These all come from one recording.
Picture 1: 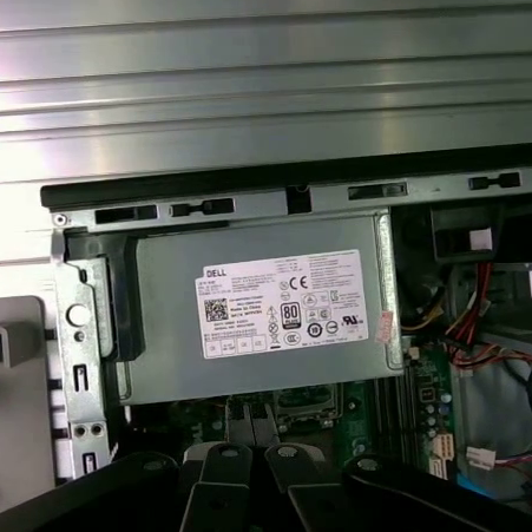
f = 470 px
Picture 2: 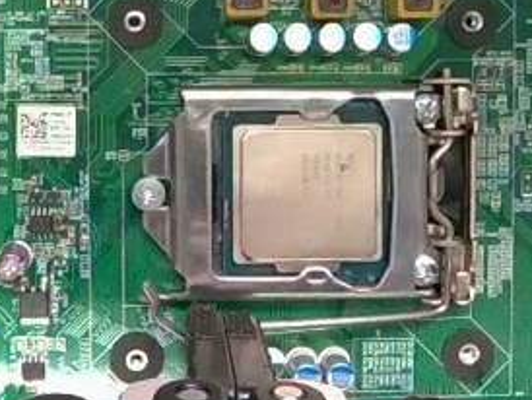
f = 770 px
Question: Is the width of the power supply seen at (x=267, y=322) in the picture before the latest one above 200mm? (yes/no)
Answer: No.

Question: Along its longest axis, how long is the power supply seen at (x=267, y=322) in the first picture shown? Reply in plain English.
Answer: About 115mm, I think.

